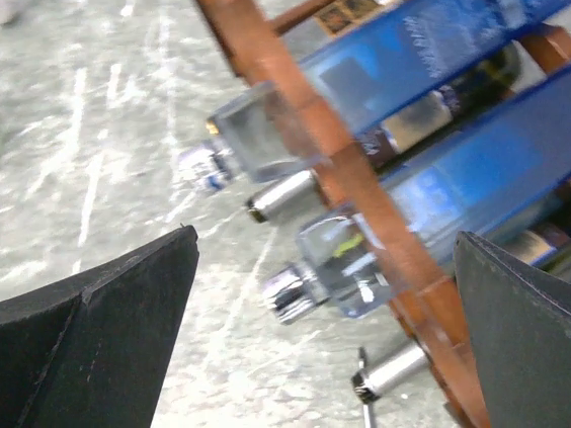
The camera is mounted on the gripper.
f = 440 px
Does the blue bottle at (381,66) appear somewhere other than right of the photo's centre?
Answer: No.
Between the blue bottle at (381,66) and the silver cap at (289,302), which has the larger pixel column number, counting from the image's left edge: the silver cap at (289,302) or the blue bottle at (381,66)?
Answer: The blue bottle.
